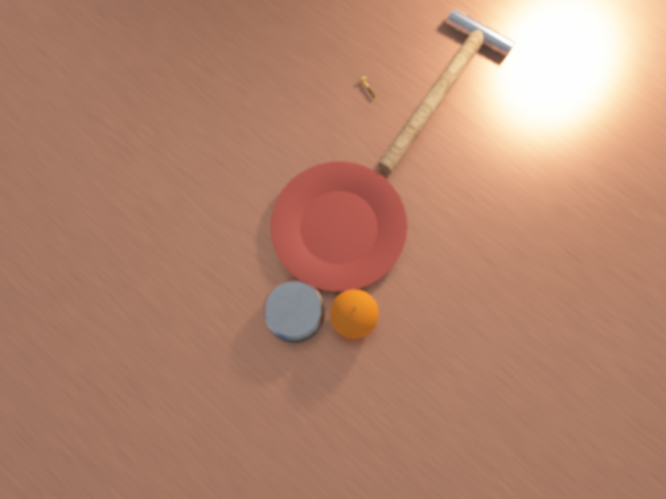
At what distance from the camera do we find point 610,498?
38.05 inches

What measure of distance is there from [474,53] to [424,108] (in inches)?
4.95

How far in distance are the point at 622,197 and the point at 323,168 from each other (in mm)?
440

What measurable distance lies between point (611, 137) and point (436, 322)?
0.391 meters

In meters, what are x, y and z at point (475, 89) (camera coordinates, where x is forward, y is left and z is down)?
(1.140, -0.220, -0.247)

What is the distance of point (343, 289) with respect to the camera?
40.88 inches

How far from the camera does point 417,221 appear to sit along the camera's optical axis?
108.1 cm

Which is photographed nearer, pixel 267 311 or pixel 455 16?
pixel 267 311

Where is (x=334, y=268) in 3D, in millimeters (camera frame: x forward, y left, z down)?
(1057, -2, 27)

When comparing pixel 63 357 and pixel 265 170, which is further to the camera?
pixel 265 170

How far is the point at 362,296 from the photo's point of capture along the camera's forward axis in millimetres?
994

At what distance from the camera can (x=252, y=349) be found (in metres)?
1.034

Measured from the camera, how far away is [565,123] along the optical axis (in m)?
1.120

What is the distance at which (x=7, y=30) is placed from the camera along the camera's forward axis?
1.191m

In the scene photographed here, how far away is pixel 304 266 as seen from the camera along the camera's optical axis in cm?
105.4

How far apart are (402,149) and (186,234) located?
13.51 inches
